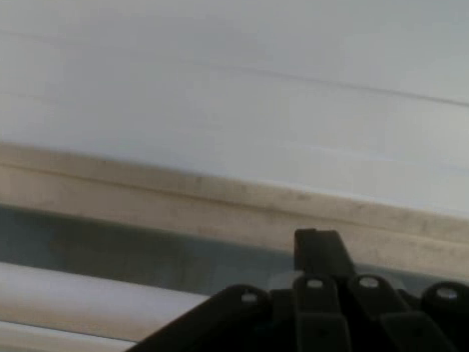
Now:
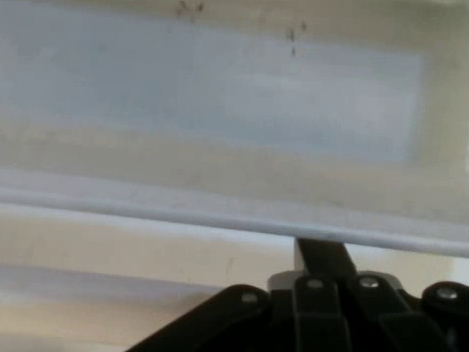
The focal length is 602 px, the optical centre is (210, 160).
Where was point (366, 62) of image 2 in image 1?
out of view
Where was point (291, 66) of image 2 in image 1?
out of view
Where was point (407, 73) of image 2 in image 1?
out of view
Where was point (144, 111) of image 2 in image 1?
out of view
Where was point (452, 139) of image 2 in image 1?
out of view
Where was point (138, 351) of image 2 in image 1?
on the gripper
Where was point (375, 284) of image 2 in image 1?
on the gripper
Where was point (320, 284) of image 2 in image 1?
on the gripper
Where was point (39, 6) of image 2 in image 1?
out of view
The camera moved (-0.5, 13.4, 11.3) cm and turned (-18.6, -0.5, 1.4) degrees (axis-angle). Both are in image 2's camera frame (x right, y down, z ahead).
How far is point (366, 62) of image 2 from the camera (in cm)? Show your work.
Same point in image 1: out of view, so can't triangulate
Depth by eye ≈ 40.4 cm
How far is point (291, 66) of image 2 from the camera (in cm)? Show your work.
Same point in image 1: out of view, so can't triangulate
Depth by eye ≈ 39.9 cm
